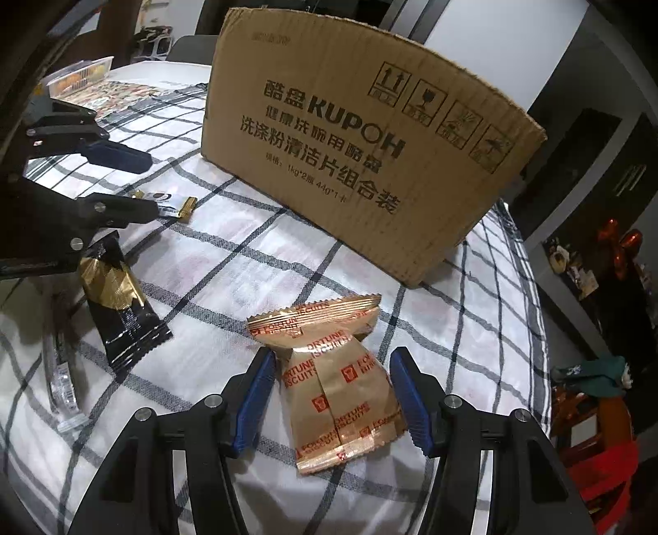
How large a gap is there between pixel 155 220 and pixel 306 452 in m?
0.179

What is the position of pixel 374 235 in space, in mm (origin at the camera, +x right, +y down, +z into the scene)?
(30, -34, 177)

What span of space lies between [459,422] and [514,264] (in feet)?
1.179

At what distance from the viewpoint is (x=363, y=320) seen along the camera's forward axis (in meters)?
0.123

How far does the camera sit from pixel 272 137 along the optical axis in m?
0.158

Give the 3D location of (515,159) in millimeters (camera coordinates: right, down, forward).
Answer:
(98, -66, 97)

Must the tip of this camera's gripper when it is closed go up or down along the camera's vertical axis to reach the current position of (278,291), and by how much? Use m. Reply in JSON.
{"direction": "up", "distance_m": 0.031}

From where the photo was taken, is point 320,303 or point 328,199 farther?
point 328,199

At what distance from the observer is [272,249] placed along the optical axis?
0.567 ft

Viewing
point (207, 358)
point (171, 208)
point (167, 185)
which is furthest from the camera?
point (167, 185)

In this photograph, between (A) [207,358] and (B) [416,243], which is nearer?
(A) [207,358]

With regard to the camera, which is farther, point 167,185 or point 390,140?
point 167,185

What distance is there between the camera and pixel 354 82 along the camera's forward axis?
10.9 cm

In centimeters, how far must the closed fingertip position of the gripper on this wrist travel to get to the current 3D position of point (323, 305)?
2.7

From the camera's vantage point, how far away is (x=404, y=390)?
0.311 feet

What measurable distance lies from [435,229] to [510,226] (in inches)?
15.85

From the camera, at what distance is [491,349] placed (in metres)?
0.193

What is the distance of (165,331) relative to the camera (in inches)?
4.46

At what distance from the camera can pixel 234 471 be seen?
89mm

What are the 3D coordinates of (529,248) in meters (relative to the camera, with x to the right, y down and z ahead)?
(1.958, -0.350, 1.952)

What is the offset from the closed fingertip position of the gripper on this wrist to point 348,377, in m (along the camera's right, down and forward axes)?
(0.006, 0.003, -0.027)

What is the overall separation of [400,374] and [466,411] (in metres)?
0.036

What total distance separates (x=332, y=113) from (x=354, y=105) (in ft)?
0.052

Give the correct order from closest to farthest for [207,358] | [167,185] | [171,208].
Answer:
[207,358] < [171,208] < [167,185]

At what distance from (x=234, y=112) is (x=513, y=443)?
24.7cm

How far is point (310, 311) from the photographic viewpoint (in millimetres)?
122

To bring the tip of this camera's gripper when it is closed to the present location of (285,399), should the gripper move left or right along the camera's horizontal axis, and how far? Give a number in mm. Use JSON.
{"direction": "left", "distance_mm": 26}
